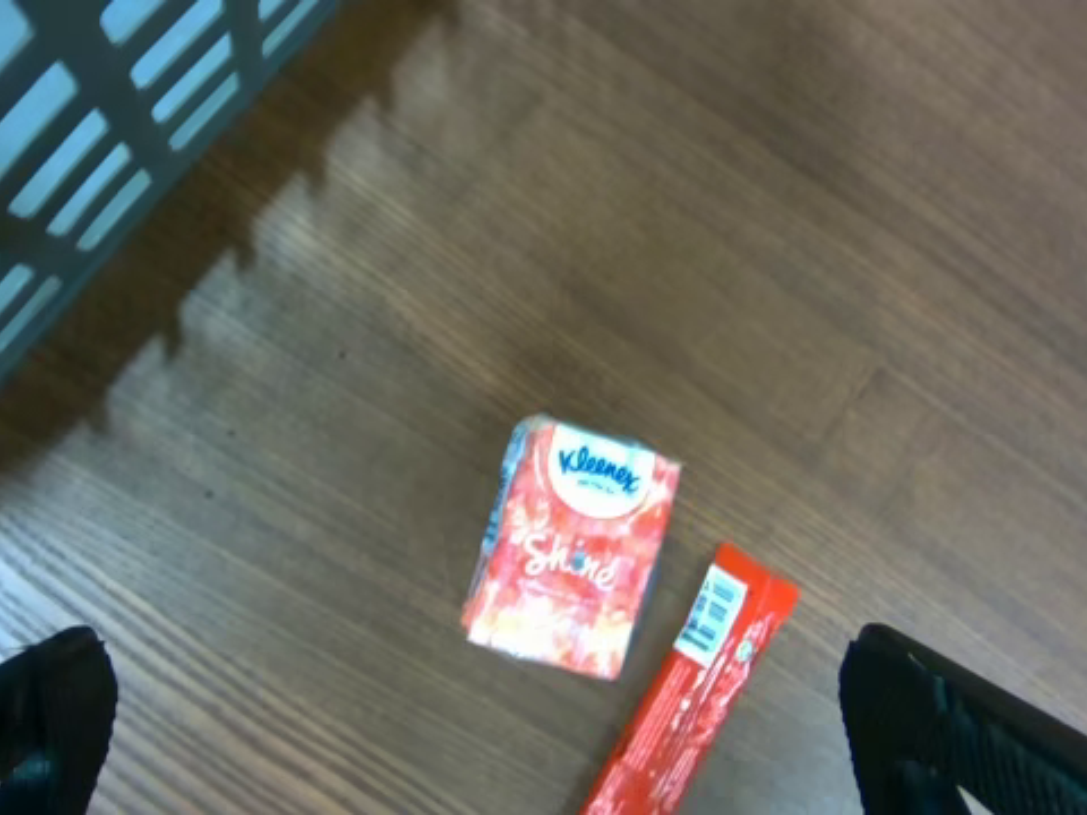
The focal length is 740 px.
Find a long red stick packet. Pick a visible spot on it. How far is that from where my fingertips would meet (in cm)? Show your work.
Where the fingertips would meet: pixel (475, 668), depth ≈ 9.5 cm
Long red stick packet: pixel (743, 603), depth ≈ 27.0 cm
Forward = object depth - fingertip depth = 27.0 - 9.5 = 17.5 cm
Right of the fingertips ≈ 9.7 cm
Down from the fingertips ≈ 3.8 cm
Distance = √(forward² + right² + down²) = √(17.5² + 9.7² + 3.8²) = 20.4 cm
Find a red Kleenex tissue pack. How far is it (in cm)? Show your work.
Position in the image: (587, 485)
Edge pixels: (537, 660), (602, 436)
Size in pixels = √((602 - 537)² + (660 - 436)²) = 233 px
Actual size ≈ 7.4 cm
Depth = focal length × actual size / size in pixels = 740 × 7.4 / 233 = 23.5 cm
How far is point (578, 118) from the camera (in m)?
0.271
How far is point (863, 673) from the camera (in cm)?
9.1
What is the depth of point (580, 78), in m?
0.272
